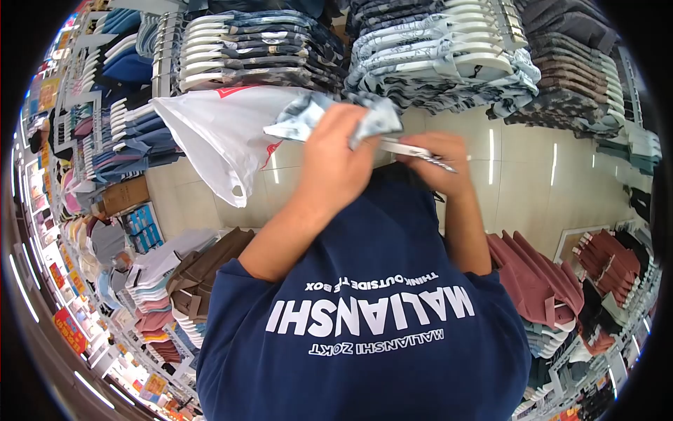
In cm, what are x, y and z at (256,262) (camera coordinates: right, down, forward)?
(-12.2, 7.3, 30.4)

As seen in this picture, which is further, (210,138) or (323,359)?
(210,138)

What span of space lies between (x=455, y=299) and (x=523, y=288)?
815 millimetres

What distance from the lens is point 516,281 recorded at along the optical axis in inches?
24.58

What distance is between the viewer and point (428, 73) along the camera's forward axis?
31.3 centimetres

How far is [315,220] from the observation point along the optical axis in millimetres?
254

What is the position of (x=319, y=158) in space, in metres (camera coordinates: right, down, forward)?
(-0.018, -0.056, 0.214)

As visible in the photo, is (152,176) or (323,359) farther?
(152,176)

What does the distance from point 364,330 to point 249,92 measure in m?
0.469

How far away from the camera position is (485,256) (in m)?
0.327

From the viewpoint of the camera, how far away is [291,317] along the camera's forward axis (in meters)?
0.204

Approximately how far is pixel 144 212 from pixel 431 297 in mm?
3245

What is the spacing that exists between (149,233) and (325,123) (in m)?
3.054

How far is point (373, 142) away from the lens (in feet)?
0.730

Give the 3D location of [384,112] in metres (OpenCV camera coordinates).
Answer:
(0.048, -0.105, 0.204)

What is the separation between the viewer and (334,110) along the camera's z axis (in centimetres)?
21.6

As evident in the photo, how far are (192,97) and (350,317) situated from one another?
413 mm

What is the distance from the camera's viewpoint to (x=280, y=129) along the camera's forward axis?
32.5 cm

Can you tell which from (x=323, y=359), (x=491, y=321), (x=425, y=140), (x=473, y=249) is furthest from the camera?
(x=473, y=249)

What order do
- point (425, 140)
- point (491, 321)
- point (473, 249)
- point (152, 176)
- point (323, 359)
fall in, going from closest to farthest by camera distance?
point (323, 359) < point (491, 321) < point (425, 140) < point (473, 249) < point (152, 176)

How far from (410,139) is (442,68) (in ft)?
0.566

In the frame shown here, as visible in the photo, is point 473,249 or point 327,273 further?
point 473,249

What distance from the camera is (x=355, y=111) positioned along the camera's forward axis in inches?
8.35
